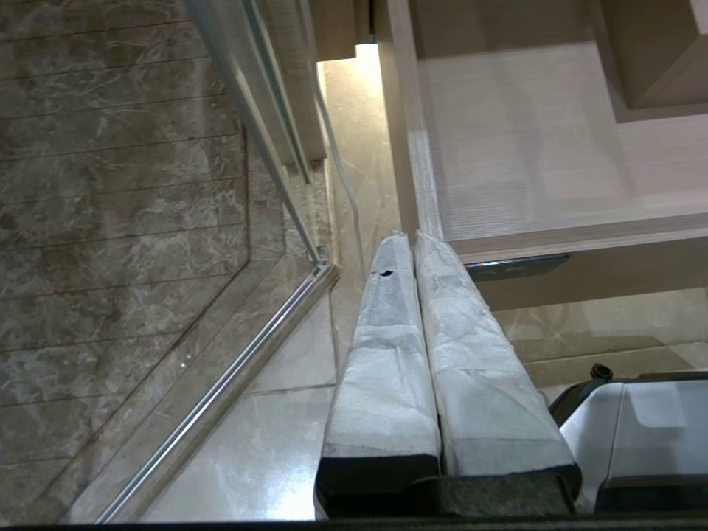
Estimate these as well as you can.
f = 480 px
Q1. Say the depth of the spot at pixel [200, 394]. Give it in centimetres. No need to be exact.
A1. 66 cm

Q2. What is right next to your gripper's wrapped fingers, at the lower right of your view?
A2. A white and black object

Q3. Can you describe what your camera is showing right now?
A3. Your two gripper fingers, wrapped in white material, point toward pale wooden furniture on the right, with a metal-framed panel and brown marbled flooring on the left and shiny tiles below.

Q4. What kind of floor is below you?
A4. It is a floor of shiny, light-coloured tiles, with darker brown marbled flooring beyond a metal-edged track.

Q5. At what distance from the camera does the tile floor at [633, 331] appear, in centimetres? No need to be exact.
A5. 70 cm

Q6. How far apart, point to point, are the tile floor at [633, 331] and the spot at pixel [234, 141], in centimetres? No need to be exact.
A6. 70 cm

